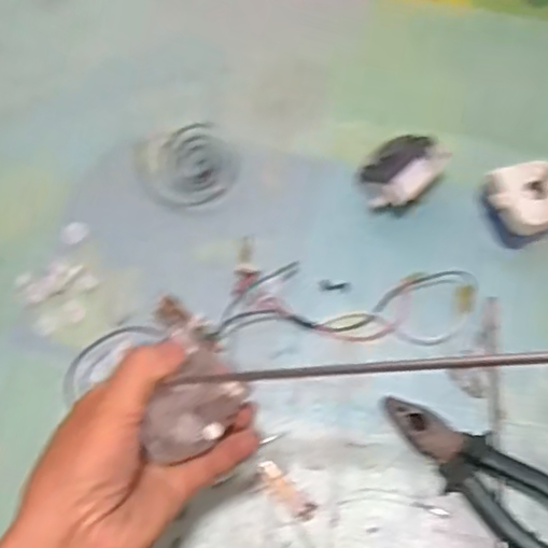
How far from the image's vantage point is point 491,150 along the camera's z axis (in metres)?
0.589

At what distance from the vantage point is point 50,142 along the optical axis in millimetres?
615

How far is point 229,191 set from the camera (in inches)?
23.03

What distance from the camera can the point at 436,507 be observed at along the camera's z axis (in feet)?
1.550

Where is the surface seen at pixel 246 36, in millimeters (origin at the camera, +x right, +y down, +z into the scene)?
(-25, -224, 658)

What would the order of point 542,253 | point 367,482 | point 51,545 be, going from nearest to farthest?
point 51,545 < point 367,482 < point 542,253

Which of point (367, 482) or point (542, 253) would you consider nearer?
point (367, 482)

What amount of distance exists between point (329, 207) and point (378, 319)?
107 millimetres

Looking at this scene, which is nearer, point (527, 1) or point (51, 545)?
point (51, 545)

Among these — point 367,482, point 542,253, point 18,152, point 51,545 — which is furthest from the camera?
point 18,152

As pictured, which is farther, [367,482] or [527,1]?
[527,1]

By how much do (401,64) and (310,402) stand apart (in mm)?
327

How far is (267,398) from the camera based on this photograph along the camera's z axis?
1.704 ft

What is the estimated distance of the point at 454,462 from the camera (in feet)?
1.530

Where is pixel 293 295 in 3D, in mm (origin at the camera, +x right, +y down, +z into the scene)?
(16, 17, 543)

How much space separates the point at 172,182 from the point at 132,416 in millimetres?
298

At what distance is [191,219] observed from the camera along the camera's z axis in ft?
1.889

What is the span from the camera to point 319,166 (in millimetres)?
593

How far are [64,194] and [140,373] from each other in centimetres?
30.5

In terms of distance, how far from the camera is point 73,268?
0.566 meters

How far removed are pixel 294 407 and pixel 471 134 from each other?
287mm

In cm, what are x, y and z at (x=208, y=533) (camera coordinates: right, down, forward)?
(-4.6, 18.3, 47.8)

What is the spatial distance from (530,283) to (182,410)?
1.037 ft
